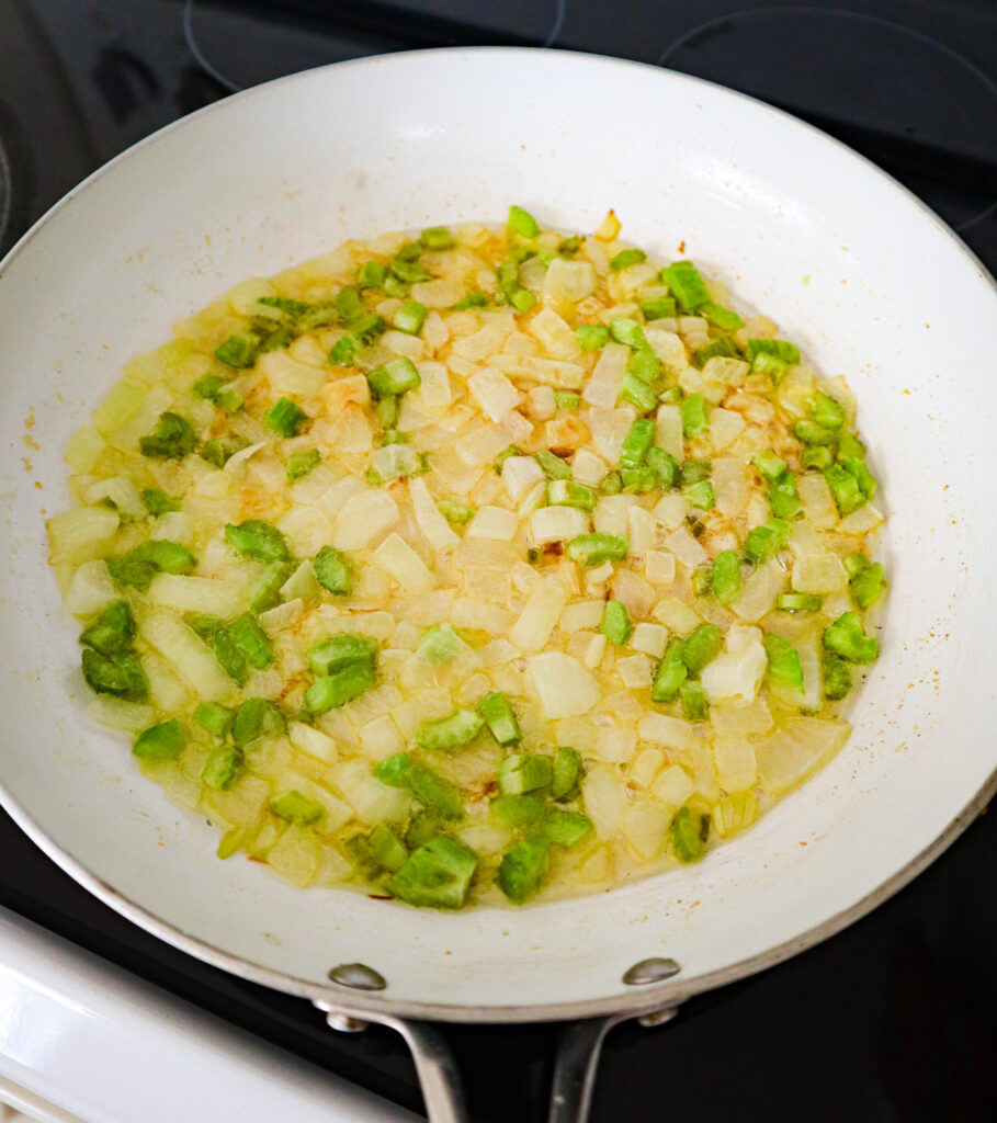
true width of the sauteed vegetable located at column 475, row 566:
21 centimetres
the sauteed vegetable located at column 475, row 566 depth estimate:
41 centimetres
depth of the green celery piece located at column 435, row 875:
36 centimetres
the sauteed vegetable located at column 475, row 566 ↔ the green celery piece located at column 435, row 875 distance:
9 centimetres
